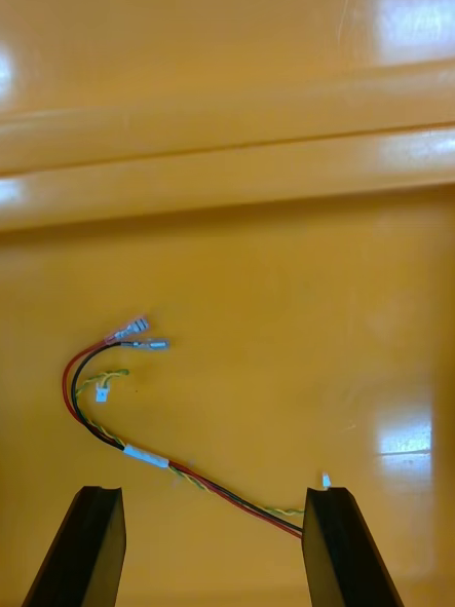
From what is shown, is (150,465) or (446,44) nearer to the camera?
(446,44)

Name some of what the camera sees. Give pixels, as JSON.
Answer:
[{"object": "cable", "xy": [146, 456]}]

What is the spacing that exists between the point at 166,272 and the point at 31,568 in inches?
8.02

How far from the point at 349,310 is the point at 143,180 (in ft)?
0.392

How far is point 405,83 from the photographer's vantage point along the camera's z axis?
0.162 metres

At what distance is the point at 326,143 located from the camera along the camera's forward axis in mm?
108

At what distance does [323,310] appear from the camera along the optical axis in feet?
0.626

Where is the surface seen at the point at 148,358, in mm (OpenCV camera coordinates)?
(-38, 27, 197)

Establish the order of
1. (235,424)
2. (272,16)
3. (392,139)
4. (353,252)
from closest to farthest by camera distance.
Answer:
(392,139) → (272,16) → (353,252) → (235,424)

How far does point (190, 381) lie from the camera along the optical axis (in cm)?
20.1

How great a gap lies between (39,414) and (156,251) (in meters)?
0.106

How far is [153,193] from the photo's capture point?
112 millimetres

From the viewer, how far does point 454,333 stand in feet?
0.642

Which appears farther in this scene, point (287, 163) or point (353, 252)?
point (353, 252)

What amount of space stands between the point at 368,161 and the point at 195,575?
0.808 ft

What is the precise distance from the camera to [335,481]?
0.221m

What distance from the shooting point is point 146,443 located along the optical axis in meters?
0.211

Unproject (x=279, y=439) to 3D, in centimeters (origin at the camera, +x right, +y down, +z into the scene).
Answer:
(2.7, 7.1, 21.2)
